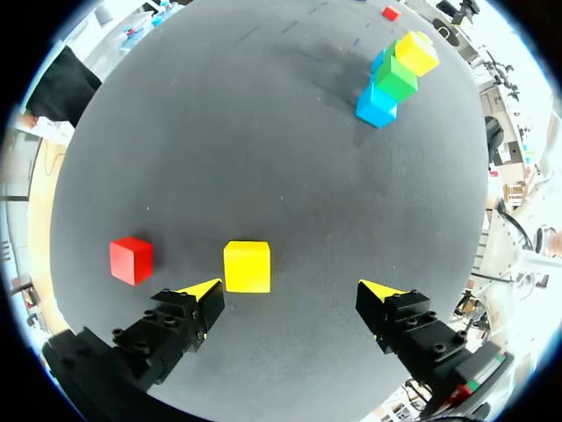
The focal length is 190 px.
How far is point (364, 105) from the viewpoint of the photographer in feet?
0.448

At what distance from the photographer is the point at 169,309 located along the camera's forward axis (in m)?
0.061

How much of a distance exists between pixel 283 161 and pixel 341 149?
0.054m

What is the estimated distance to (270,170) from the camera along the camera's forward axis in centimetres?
14.5

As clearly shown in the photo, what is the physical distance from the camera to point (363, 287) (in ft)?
0.314

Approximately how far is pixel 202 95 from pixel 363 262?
0.719ft

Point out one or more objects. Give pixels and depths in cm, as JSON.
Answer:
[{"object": "counter", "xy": [264, 149], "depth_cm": 14.3}]

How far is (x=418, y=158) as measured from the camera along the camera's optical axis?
17.2cm

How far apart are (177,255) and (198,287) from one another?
6.4cm

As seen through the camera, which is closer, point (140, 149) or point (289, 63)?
point (140, 149)

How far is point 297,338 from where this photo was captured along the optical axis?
153 millimetres

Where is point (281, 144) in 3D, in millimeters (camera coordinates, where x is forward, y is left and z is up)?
(146, 7, 58)

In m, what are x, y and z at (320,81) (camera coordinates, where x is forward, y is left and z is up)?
(0.150, -0.031, 0.135)

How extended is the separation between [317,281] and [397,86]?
0.619 feet

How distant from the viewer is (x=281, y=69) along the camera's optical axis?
143 millimetres

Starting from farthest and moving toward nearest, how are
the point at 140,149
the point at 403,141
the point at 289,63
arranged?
the point at 403,141 → the point at 289,63 → the point at 140,149

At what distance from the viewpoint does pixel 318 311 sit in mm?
155
